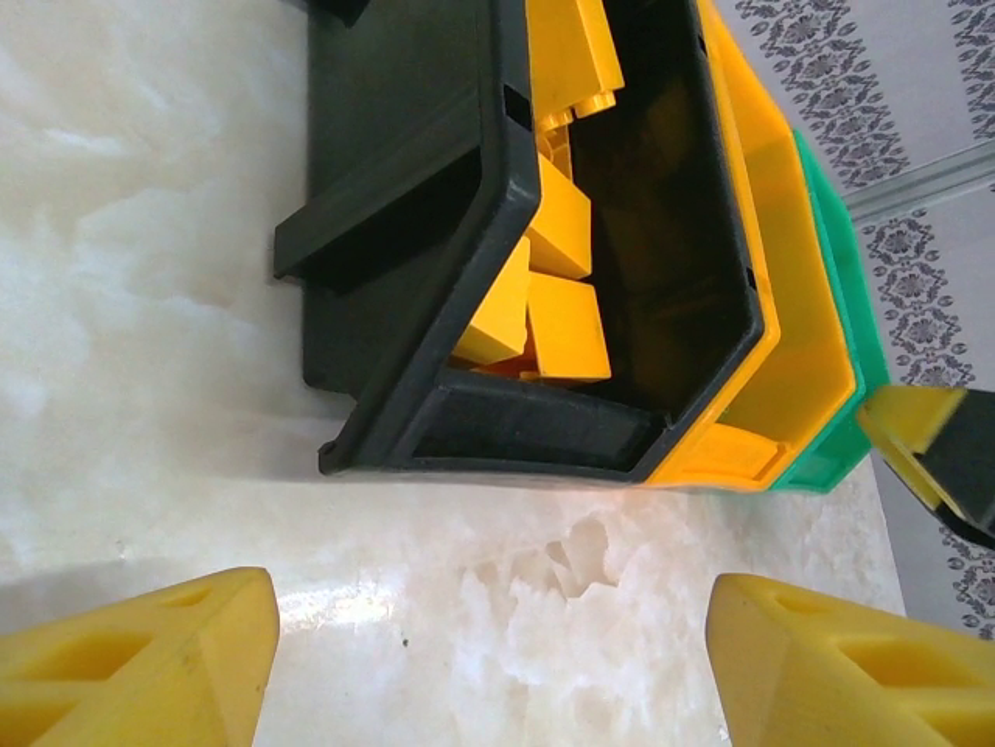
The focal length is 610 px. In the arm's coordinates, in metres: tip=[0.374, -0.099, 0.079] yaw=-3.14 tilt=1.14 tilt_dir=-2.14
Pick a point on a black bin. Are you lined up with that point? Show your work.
Black bin: at (389, 94)
Spot straight below the gripper: (267, 611)
Error right in the image ≈ -0.013 m, after correcting for the viewing angle (in raw pixels, the point is right of the landing spot)
Error up in the image ≈ 0.110 m
Image right, in the arm's axes = (cos(yaw), sin(yaw)) = (cos(-3.14), sin(-3.14)) = (-1.000, -0.002)
Image up, in the arm's axes = (-sin(yaw), cos(yaw)) = (0.002, -1.000)
Move = error right · image right + error up · image up = -0.013 · (-1.000, -0.002) + 0.110 · (0.002, -1.000) = (0.013, -0.110) m
Target = tip + move = (0.374, -0.099) + (0.013, -0.110) = (0.387, -0.209) m
Length of the move = √(0.013² + (-0.110)²) = 0.111 m
Lined up (within 0.02 m)? 0.111 ≥ 0.02, so no
